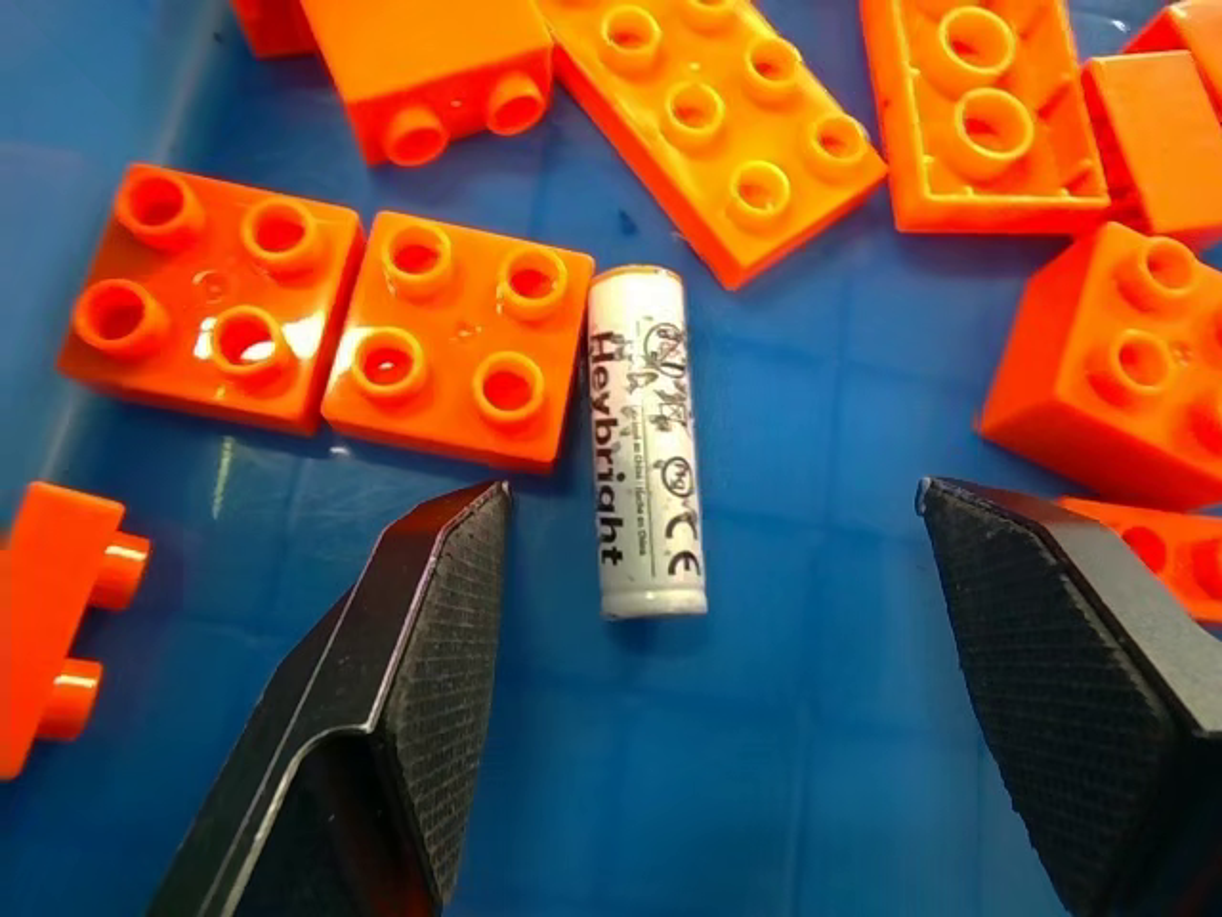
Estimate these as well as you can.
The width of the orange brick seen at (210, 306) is 3.0 centimetres.
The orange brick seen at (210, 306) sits 9.3 centimetres from the camera.
